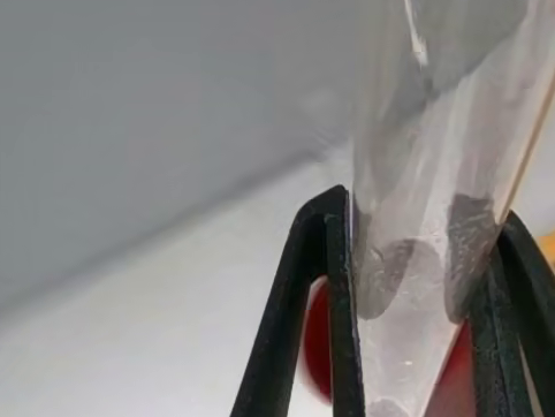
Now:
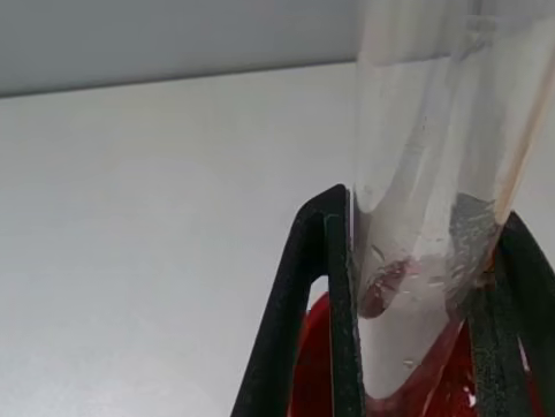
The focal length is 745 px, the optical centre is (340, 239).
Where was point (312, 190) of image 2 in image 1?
hidden
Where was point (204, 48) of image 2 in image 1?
[238, 166]
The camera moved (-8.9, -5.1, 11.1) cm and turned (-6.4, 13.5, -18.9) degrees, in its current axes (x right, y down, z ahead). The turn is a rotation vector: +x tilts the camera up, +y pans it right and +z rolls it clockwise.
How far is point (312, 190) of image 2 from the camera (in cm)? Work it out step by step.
Same point in image 1: hidden, so can't triangulate
Estimated depth ~ 34.5 cm
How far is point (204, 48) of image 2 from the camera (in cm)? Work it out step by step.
Same point in image 1: (238, 166)
Lens distortion: small
Corrected for the turn = (238, 166) rotated by (6.4, -13.5, 18.9) degrees = (96, 13)
Shift in x = 96 - 204 = -108 px
Pixels from centre = 96 - 340 = -244 px
Depth = (focal length * move right - pixels from centre * move ahead) / shift = (745 * (-8.9) - (-244) * 11.1) / (-108) = (-6630.5 - (-2708.4)) / (-108) = -3922.1 / (-108) = 36.3 cm
